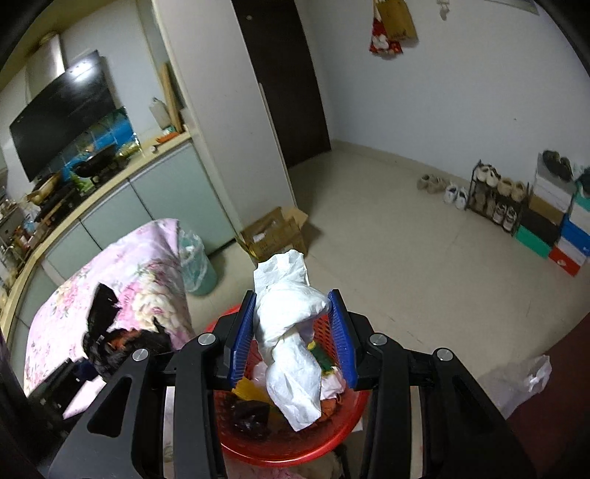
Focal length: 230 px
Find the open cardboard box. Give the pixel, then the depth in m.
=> 273,232, 1.06 m
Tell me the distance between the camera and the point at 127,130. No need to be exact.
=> approx. 1.11 m
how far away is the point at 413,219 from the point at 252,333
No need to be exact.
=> approx. 1.36 m
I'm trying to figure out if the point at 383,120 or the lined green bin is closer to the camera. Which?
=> the lined green bin
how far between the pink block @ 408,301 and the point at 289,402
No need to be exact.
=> There isn't a pink block in this view.
